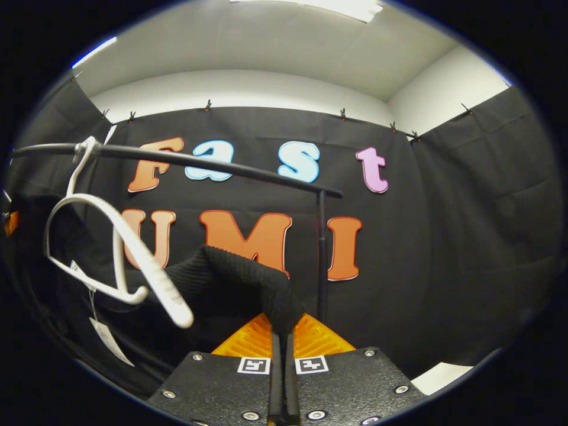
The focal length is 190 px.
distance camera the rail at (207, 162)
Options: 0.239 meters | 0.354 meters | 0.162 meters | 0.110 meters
0.239 meters
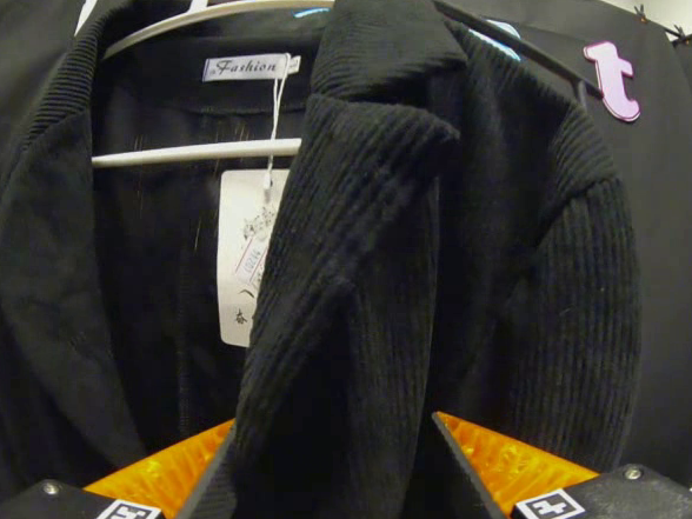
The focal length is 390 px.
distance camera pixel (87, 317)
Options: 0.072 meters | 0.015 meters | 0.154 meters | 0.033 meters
0.154 meters
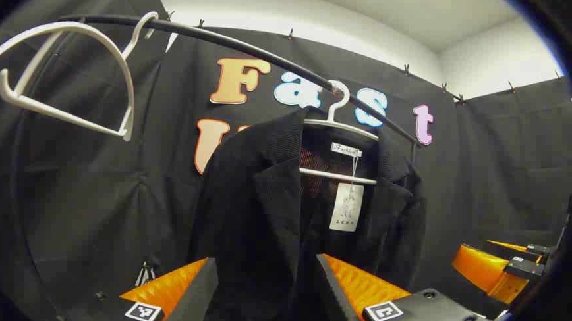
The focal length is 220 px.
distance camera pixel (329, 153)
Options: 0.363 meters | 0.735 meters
0.363 meters
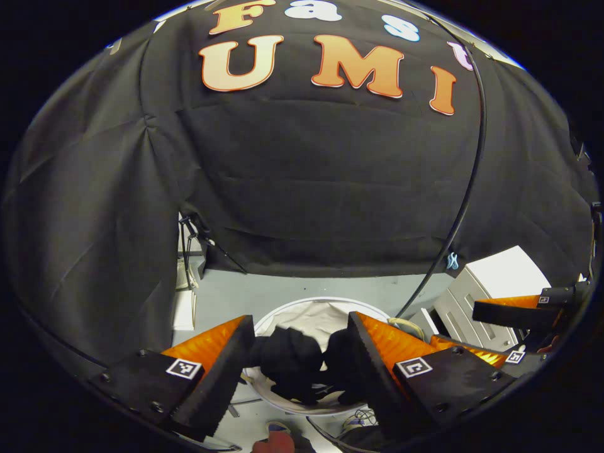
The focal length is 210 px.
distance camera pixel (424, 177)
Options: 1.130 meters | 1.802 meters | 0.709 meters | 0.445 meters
0.709 meters
